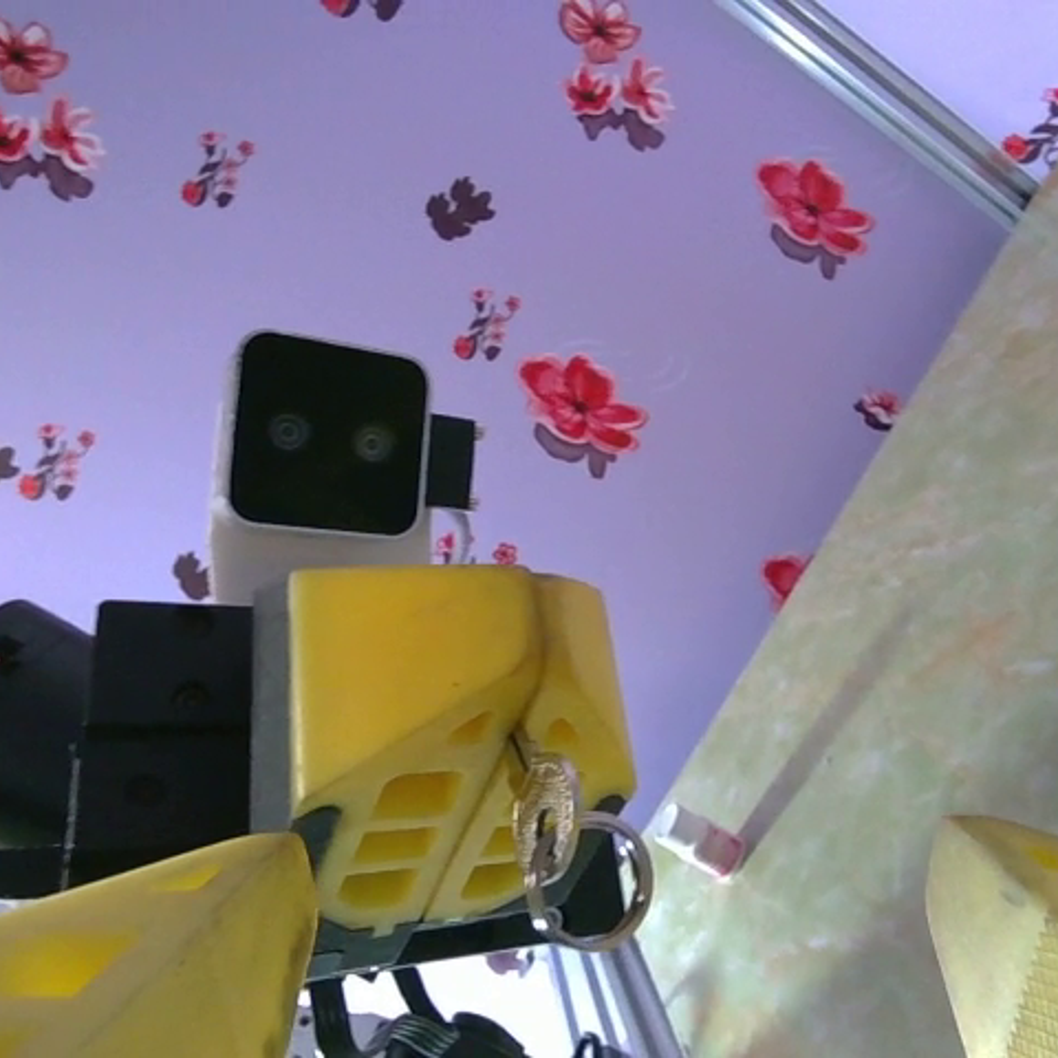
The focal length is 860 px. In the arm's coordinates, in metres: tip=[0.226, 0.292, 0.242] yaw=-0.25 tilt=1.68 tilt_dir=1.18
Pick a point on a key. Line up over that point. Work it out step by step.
Key: pixel (547, 834)
Spot straight below the gripper: right of the image
Gap right in the image ~ -0.015 m
Gap up in the image ~ 0.022 m
Image right, in the arm's axes = (cos(yaw), sin(yaw)) = (cos(-0.25), sin(-0.25)) = (0.969, -0.247)
Image up, in the arm's axes = (-sin(yaw), cos(yaw)) = (0.247, 0.969)
Move = gap right * image right + gap up * image up = -0.015 * (0.969, -0.247) + 0.022 * (0.247, 0.969) = (-0.009, 0.025) m
New position = tip + move = (0.226, 0.292) + (-0.009, 0.025) = (0.217, 0.317) m
Distance to move = sqrt((-0.009)**2 + 0.025**2) = 0.027 m
Lined up before moving (within 0.02 m)? 0.027 >= 0.02, so no
